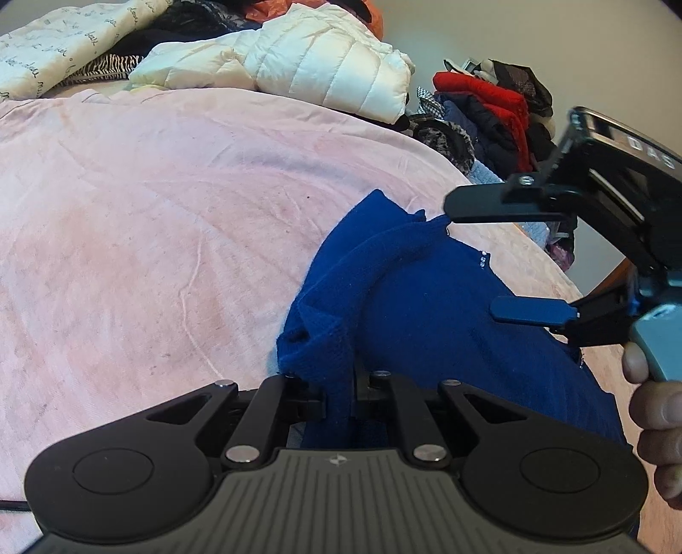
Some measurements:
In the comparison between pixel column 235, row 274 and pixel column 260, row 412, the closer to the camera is pixel column 260, row 412.
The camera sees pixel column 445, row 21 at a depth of one hundred sixty-five centimetres.
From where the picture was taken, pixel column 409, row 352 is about nineteen centimetres away.
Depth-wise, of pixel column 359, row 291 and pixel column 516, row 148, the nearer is pixel column 359, row 291.
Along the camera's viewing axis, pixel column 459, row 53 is one hundred seventy-one centimetres out.
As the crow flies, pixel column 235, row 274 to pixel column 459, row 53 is two hundred forty-one centimetres.
